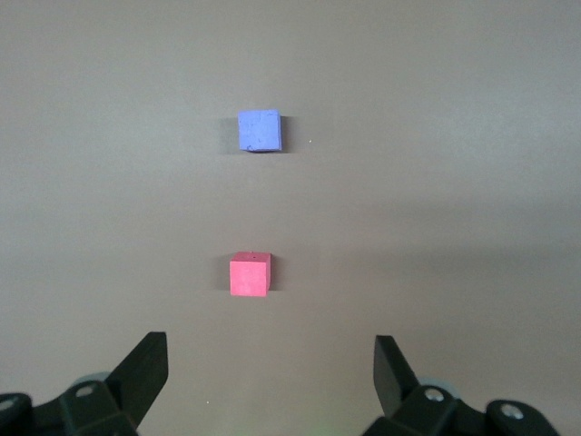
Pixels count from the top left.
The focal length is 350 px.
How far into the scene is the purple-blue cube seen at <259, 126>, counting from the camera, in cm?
I'd estimate 54.0 centimeters.
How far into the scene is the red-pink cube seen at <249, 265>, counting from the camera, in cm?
I'd estimate 57.6 centimeters.
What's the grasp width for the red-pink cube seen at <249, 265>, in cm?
Around 6.5 centimeters across.
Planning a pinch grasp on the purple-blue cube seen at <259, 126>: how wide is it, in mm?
Looks like 64 millimeters.
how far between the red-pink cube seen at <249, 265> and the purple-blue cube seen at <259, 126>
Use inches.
About 8.7 inches apart.
